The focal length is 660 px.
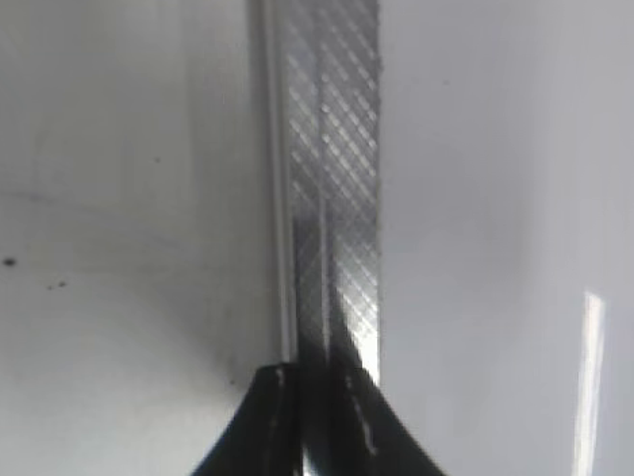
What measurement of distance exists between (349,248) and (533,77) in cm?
4.5

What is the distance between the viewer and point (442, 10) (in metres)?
0.114

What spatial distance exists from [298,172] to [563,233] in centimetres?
5.4

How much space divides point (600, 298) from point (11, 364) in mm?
113

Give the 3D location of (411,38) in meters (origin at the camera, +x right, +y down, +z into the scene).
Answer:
(0.016, -0.034, 0.114)

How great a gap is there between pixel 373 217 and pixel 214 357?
0.129ft

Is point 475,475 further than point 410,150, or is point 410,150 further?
point 475,475

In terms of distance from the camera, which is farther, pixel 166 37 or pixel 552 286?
pixel 552 286

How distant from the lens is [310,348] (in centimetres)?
11.9

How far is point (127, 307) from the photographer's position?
0.381ft

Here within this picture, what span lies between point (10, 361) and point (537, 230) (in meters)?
0.099

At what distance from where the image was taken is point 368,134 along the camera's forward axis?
11.6cm

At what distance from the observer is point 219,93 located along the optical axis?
11.0cm

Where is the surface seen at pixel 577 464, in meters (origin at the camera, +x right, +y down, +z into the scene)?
(0.057, 0.049, 0.148)

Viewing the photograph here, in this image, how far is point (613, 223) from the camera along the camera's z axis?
0.133m

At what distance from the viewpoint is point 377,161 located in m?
0.118

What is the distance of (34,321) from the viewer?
0.371 feet

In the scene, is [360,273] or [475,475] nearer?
[360,273]

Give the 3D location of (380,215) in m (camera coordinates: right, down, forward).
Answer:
(0.011, -0.004, 0.121)

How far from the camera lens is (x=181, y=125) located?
0.359 feet

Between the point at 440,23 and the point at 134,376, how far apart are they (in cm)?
8.2
